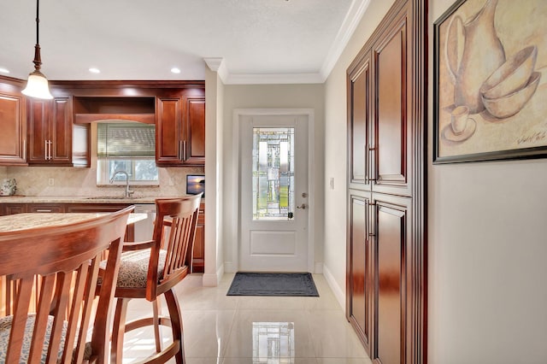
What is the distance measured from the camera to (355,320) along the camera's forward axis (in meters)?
2.24

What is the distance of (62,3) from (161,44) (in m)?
0.82

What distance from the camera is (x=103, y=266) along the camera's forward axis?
1504mm

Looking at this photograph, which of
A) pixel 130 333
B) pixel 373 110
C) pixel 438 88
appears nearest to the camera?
pixel 438 88

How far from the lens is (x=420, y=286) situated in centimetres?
131

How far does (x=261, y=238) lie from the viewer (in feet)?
12.5

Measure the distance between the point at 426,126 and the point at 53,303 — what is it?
6.03 ft

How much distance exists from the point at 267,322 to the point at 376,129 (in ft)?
5.92

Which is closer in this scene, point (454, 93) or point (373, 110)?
point (454, 93)

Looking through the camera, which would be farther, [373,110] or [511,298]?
[373,110]

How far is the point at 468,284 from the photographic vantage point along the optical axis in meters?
1.03

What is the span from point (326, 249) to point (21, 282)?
10.7ft

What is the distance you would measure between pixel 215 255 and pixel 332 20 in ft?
8.70

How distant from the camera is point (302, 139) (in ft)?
12.4

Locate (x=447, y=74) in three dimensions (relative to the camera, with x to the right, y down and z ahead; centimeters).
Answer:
(68, -42, 113)

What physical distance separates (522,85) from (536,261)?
0.48 m

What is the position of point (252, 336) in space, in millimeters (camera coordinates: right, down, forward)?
(-163, 1204, 2246)

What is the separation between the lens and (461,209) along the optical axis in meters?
1.06

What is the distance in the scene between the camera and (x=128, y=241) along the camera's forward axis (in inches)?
137

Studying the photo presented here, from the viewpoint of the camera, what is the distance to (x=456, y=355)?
3.60 feet

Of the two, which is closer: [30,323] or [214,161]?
[30,323]

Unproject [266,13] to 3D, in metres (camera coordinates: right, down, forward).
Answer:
(-0.06, -1.37, 2.33)

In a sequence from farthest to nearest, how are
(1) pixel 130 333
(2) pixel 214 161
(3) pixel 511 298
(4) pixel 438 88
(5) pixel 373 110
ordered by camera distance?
(2) pixel 214 161
(1) pixel 130 333
(5) pixel 373 110
(4) pixel 438 88
(3) pixel 511 298
